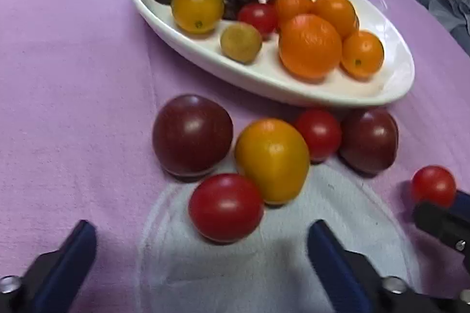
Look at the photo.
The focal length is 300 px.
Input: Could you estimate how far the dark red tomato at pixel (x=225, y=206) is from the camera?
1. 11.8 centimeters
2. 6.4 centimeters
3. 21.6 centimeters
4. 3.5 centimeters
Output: 1.
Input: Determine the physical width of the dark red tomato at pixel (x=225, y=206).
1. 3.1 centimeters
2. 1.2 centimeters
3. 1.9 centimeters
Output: 1.
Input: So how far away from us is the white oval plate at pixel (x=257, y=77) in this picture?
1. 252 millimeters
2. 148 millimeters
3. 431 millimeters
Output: 2.
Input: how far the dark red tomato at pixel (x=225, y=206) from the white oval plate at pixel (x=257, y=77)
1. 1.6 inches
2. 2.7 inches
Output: 2.
